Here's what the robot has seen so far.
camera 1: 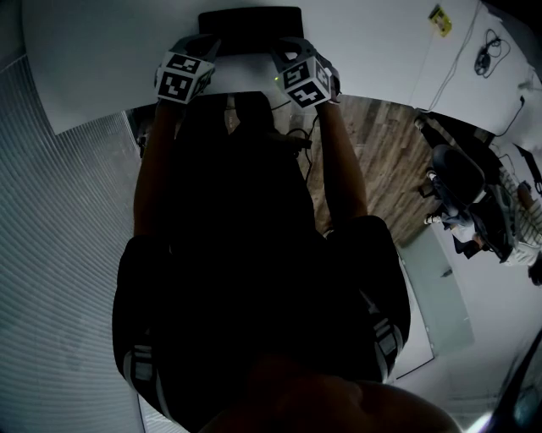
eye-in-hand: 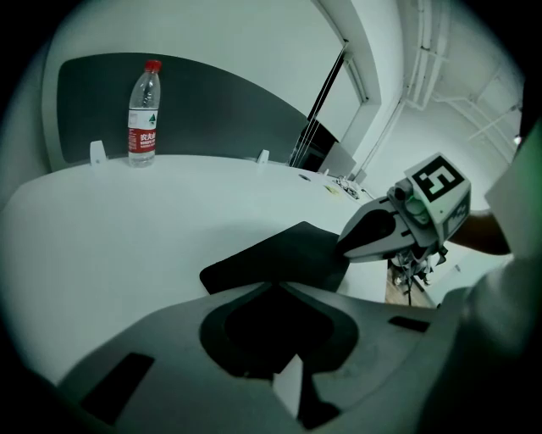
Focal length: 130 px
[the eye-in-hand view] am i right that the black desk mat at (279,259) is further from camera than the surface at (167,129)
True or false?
False.
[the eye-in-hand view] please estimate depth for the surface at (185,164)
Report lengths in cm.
Roughly 27.6 centimetres.
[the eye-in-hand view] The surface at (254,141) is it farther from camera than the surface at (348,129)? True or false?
False.
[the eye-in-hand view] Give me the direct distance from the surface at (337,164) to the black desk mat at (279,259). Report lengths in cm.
Roughly 107.5 centimetres.
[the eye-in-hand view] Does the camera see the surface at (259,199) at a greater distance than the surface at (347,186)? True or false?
False.
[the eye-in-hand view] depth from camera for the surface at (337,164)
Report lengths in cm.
Roughly 95.4 centimetres.
